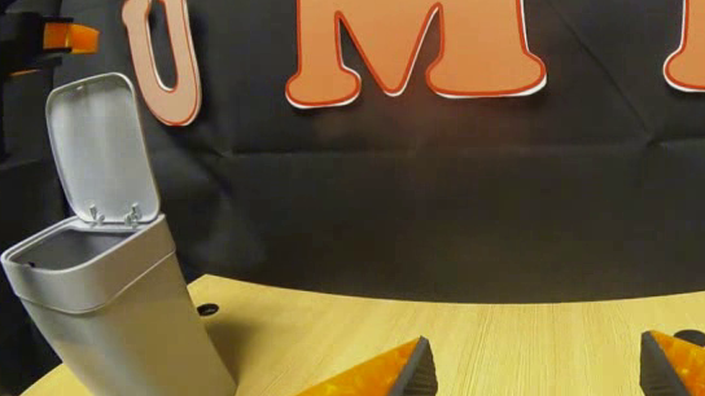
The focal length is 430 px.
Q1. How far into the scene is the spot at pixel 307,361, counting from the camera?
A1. About 0.562 meters from the camera.

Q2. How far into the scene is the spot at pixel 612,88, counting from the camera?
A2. About 0.403 meters from the camera.

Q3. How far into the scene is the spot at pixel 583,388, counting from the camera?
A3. About 0.391 meters from the camera.

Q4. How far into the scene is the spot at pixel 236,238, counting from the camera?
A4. About 0.763 meters from the camera.

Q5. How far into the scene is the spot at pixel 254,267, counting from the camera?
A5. About 0.778 meters from the camera.

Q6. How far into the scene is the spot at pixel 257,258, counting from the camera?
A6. About 0.764 meters from the camera.

